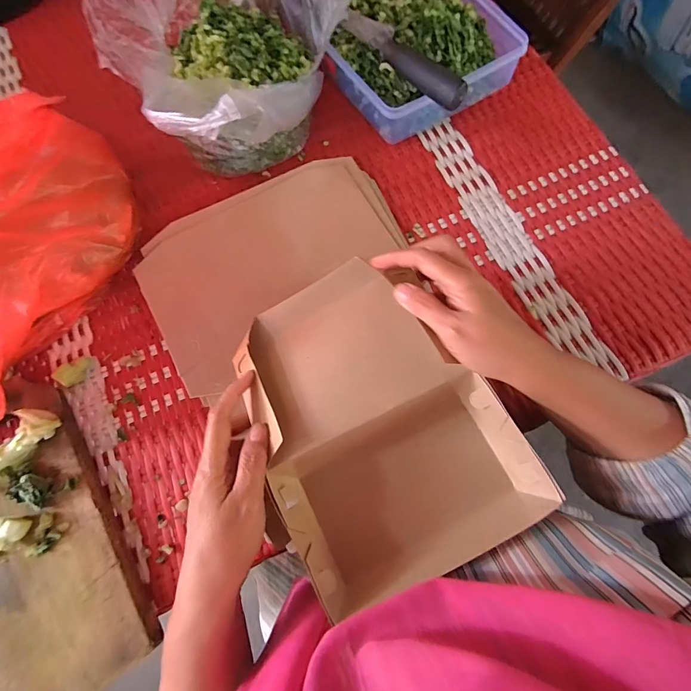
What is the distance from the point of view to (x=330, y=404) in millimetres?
304

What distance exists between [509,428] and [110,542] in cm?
34.1

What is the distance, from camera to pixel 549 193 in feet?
1.42

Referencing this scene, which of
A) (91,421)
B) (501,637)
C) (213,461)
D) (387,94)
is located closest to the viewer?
(501,637)

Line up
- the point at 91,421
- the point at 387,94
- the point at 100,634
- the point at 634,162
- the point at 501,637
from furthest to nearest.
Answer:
1. the point at 634,162
2. the point at 387,94
3. the point at 91,421
4. the point at 100,634
5. the point at 501,637

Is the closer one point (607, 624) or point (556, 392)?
point (607, 624)

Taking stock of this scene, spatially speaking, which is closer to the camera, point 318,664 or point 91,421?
point 318,664

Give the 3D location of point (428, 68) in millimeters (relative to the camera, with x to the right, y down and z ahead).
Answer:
(82, -274, 382)

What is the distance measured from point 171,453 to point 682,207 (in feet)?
6.03

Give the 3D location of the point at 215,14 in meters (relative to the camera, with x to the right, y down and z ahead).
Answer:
(-0.135, -0.343, 0.400)

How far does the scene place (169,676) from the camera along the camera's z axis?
258 mm

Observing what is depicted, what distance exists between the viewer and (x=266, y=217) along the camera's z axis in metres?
0.43

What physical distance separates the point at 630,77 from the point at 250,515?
1992 millimetres

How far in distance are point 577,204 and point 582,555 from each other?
35.5cm

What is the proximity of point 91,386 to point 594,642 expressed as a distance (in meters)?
0.44

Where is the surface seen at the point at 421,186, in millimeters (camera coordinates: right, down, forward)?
(88, -183, 445)

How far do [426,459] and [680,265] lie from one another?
1.104 ft

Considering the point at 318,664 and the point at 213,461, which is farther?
the point at 213,461

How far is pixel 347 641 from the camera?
0.796ft

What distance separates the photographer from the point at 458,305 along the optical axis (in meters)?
0.28

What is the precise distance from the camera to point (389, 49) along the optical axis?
40.8 centimetres

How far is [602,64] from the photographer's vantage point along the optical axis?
151.1 centimetres

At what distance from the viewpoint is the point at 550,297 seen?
0.40 metres
